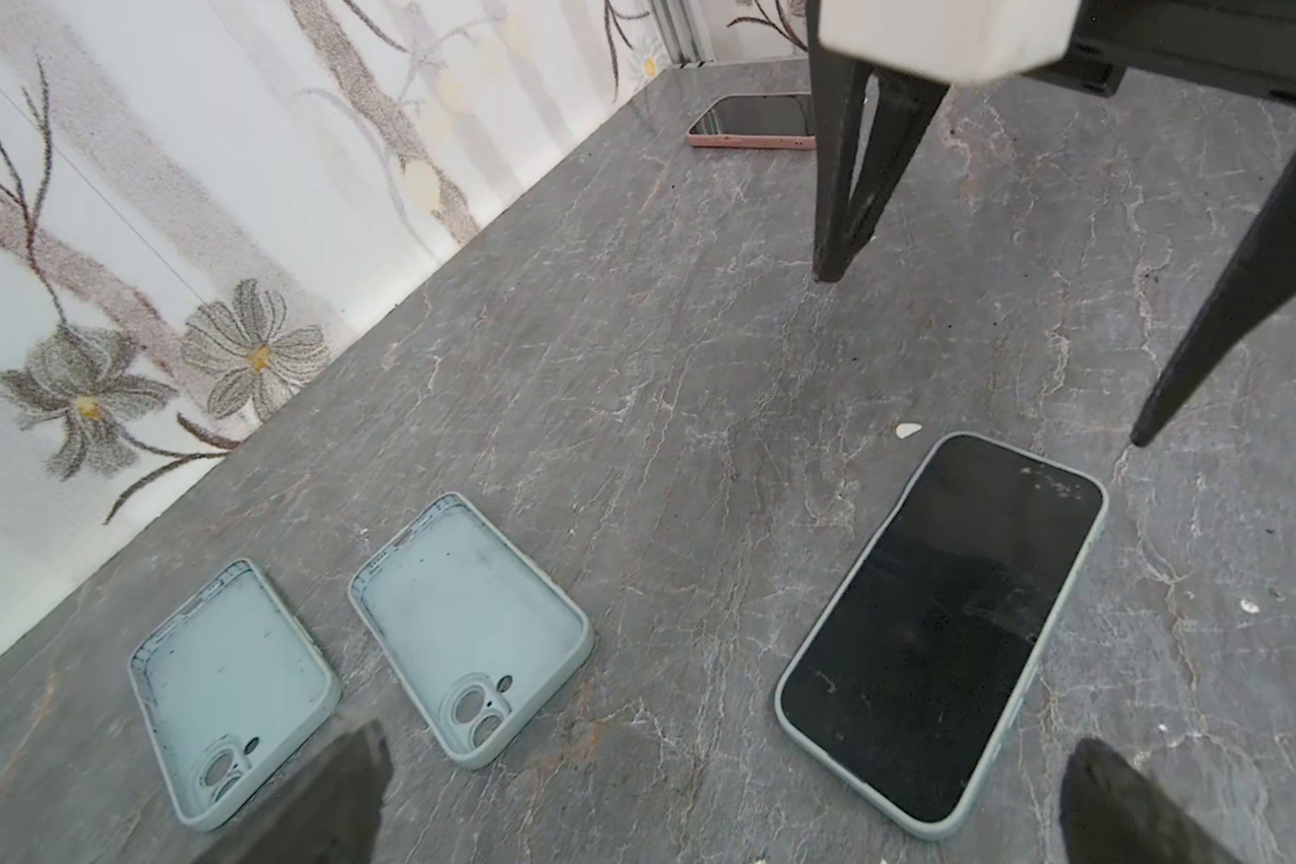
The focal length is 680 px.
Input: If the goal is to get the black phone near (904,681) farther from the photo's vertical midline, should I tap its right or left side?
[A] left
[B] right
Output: A
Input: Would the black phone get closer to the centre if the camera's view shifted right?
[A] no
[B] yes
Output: B
